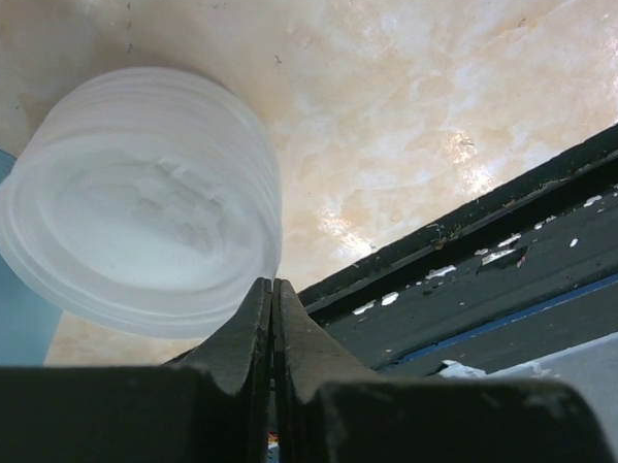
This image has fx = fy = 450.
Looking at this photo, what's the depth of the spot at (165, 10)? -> about 142 mm
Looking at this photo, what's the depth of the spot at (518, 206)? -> about 216 mm
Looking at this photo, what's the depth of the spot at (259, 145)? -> about 161 mm
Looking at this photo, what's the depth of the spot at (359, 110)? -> about 173 mm
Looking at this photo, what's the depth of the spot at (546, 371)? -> about 314 mm
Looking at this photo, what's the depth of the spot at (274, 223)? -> about 144 mm
